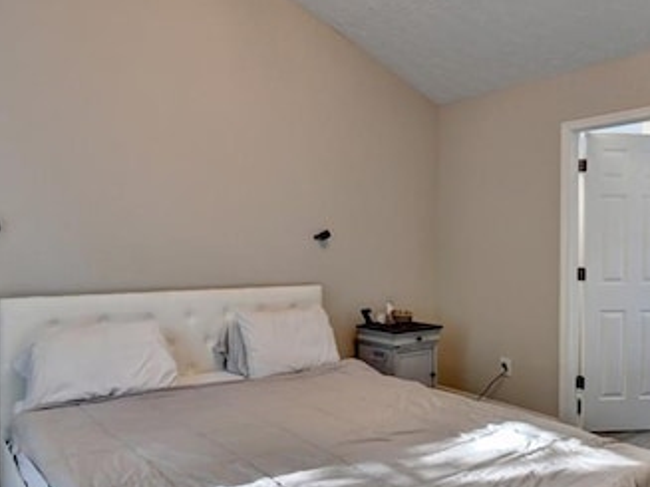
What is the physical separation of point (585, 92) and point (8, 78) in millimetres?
3439

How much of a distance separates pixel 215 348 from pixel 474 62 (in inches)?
102

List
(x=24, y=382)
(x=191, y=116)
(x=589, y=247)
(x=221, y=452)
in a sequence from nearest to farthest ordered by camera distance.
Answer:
(x=221, y=452), (x=24, y=382), (x=191, y=116), (x=589, y=247)

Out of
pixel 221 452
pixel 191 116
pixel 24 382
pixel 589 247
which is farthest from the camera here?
pixel 589 247

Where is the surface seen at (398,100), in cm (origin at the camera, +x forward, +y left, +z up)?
(454, -53, 109)

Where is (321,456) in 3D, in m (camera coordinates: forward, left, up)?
(2.04, 0.03, -0.73)

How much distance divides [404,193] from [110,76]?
2407 millimetres

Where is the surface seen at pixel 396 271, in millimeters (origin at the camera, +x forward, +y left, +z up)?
(4558, -509, -207)

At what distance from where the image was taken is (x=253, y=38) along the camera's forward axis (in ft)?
12.1

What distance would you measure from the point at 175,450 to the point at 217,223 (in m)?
1.75

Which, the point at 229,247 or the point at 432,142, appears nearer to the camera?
the point at 229,247

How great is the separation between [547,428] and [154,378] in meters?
1.71

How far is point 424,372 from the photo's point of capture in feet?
13.6

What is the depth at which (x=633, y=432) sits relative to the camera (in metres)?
4.20

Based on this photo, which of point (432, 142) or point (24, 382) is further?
point (432, 142)

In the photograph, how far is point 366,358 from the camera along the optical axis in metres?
4.16

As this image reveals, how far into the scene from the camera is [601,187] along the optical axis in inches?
162

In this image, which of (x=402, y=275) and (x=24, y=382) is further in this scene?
(x=402, y=275)

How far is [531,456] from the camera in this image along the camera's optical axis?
6.90ft

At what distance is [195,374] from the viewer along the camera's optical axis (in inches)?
125

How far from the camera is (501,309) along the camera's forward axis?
4.45 meters

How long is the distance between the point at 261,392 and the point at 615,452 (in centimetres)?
145

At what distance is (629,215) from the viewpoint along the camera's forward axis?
164 inches
